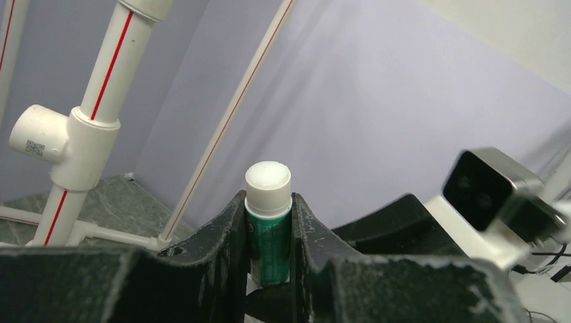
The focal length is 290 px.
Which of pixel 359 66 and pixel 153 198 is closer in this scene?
pixel 359 66

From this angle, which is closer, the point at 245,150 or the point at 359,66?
the point at 359,66

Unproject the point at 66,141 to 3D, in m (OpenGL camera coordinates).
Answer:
(-0.160, 0.016, -0.212)

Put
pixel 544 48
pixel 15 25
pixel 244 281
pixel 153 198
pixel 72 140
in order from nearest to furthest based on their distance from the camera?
pixel 244 281
pixel 72 140
pixel 15 25
pixel 544 48
pixel 153 198

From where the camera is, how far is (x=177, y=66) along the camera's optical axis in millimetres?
890

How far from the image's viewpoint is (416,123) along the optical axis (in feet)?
2.48

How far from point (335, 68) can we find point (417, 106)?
0.23m

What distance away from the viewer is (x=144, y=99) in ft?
2.79

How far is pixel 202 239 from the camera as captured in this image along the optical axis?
0.09 meters

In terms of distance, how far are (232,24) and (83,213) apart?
0.65m

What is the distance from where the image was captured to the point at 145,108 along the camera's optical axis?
0.88 metres

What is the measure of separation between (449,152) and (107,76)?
0.78 meters

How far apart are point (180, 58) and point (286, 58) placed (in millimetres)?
334

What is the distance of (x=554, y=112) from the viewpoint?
0.69m

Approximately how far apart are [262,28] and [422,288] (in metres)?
0.87

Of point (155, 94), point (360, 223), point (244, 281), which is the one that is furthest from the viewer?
point (155, 94)

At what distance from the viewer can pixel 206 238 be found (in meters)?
0.09

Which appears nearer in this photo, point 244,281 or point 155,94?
point 244,281

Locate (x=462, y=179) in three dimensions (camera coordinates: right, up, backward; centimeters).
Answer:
(11.7, -1.0, -18.9)

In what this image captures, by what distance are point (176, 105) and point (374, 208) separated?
0.68 m

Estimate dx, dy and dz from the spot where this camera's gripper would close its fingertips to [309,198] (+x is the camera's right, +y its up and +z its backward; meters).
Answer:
(0.078, -0.086, -0.701)

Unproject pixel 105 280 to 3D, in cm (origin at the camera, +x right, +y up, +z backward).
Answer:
(-2.1, -1.4, -3.3)

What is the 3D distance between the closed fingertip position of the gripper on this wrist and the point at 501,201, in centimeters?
13.1

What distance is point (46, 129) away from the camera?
20.6 cm

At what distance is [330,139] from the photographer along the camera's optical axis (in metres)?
0.81

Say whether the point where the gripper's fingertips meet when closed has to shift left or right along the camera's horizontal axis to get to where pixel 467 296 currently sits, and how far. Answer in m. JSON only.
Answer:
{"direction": "right", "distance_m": 0.026}

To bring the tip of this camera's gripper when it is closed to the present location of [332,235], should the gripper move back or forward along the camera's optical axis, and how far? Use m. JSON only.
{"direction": "back", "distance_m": 0.060}
